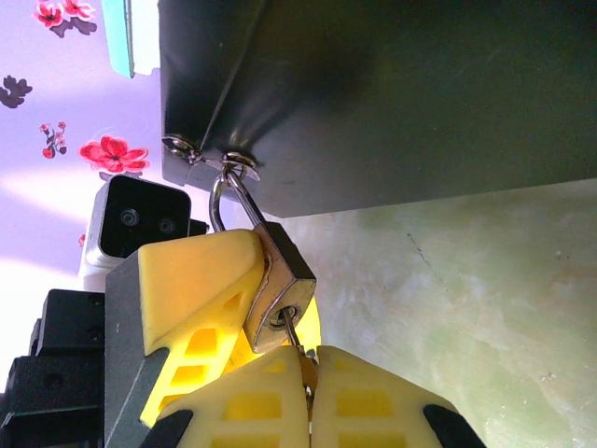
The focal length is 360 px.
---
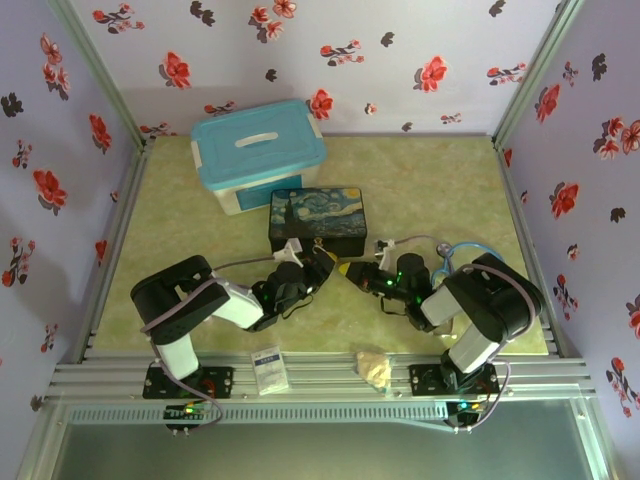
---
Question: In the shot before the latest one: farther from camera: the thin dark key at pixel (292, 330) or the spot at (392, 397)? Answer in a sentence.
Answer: The farther one is the thin dark key at pixel (292, 330).

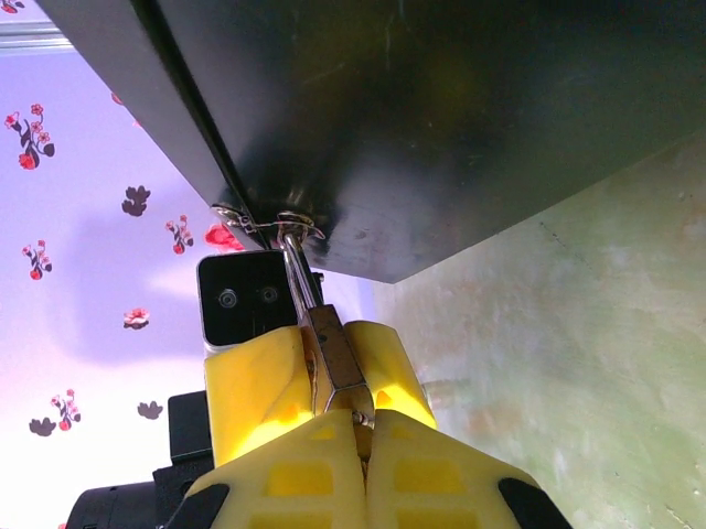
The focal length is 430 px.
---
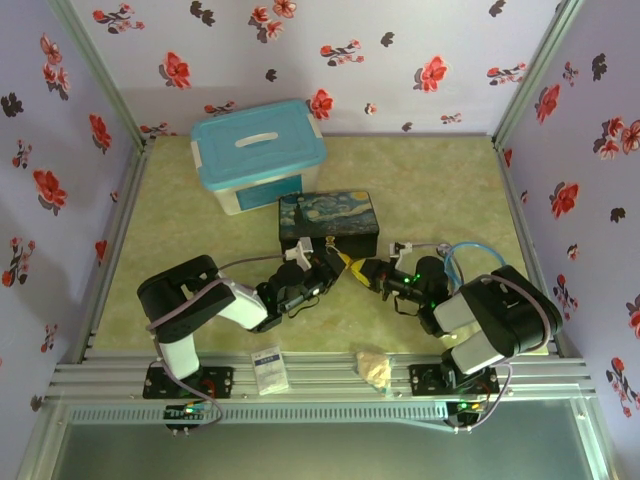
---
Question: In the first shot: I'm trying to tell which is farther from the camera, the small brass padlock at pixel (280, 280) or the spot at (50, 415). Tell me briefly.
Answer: The spot at (50, 415) is more distant.

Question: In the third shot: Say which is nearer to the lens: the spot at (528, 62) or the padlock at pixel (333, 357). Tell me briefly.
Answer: The spot at (528, 62) is nearer the lens.

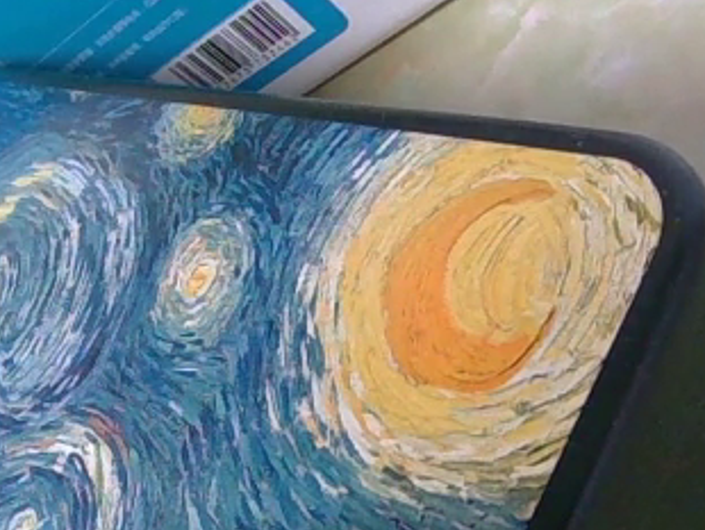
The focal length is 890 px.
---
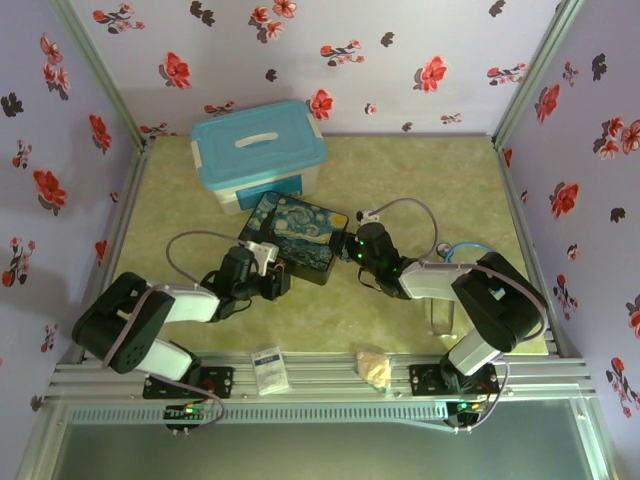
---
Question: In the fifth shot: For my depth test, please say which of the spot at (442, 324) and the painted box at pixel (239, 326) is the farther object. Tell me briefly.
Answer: The painted box at pixel (239, 326) sits farther back.

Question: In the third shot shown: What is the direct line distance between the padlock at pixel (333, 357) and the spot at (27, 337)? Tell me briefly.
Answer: About 861 millimeters apart.

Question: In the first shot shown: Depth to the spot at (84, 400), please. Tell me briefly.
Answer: I'd say 121 millimeters.

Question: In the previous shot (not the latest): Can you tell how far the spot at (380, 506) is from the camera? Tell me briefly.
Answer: Estimated at 97 millimeters.

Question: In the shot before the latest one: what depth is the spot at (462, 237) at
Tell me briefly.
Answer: The spot at (462, 237) sits about 108 millimeters away.

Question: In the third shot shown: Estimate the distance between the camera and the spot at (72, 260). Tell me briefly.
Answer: The depth is 750 millimeters.

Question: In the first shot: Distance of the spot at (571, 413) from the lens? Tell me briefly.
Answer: I'd say 99 millimeters.

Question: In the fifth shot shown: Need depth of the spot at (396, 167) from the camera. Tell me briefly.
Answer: The depth is 120 millimeters.

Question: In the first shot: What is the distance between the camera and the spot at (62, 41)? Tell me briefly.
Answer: About 651 millimeters.

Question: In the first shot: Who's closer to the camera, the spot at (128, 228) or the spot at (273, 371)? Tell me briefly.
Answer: That would be the spot at (273, 371).

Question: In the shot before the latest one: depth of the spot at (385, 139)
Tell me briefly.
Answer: About 124 millimeters from the camera.

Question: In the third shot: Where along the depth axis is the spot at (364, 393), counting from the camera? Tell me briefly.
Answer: Estimated at 90 millimeters.

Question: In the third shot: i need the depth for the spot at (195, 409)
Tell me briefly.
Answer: Close to 161 millimeters.

